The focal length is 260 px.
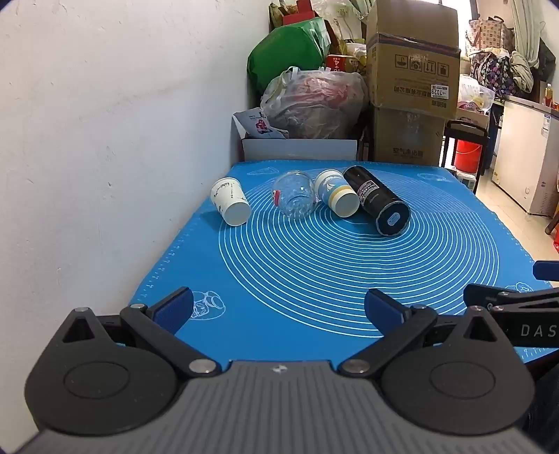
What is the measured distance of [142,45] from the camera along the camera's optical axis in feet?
0.984

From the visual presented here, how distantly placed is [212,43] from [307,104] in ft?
1.168

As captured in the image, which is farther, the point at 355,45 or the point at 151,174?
the point at 355,45

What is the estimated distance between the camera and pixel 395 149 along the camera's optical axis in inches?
30.49

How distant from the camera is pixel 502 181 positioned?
5.311ft

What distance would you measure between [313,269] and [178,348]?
0.301m

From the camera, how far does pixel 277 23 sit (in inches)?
43.95

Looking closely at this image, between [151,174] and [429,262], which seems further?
[151,174]

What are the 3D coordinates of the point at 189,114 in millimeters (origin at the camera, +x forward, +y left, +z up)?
(496, 197, 247)

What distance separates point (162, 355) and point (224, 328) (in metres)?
0.228

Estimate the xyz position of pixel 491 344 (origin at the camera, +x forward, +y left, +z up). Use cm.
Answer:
(5.3, -6.3, -3.5)

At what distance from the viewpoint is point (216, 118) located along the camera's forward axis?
63.9 cm

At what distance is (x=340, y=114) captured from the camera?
765 millimetres

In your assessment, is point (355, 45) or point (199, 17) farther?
point (355, 45)

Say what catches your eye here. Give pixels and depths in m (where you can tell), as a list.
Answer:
- white wall (105, 140): 0.277 m
- yellow band (339, 192)
- white paper cup (231, 205): 0.437 m
- blue mat (314, 279): 0.341 m
- clear glass cup (295, 198)
- mat stand stacked cardboard boxes (412, 87): 0.584 m

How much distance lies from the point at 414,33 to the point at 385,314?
29.78 inches

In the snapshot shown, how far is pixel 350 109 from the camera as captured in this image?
30.85 inches

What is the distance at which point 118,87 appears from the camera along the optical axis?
0.915 feet
